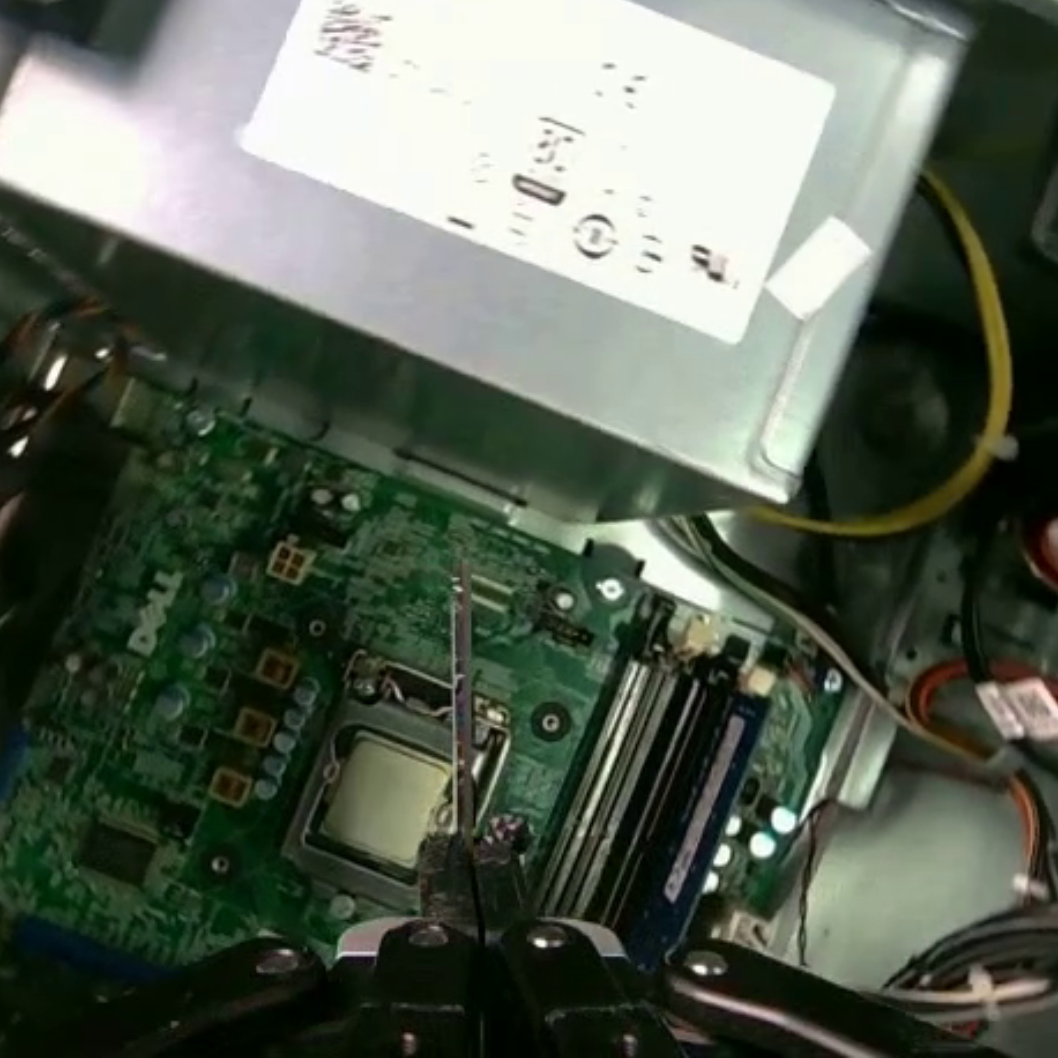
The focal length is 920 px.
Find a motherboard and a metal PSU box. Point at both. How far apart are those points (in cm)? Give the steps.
Motherboard: pixel (222, 770), depth ≈ 26.4 cm
Metal PSU box: pixel (567, 204), depth ≈ 13.5 cm
Difference in the image plane ≈ 14.2 cm
Depth difference = 26.4 − 13.5 = 12.9 cm
Total distance = √(difference in the image plane² + depth difference²) = √(14.2² + 12.9²) = 19.2 cm
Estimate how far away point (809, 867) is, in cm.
27.4
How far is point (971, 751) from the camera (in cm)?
25.3
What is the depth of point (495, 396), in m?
0.141
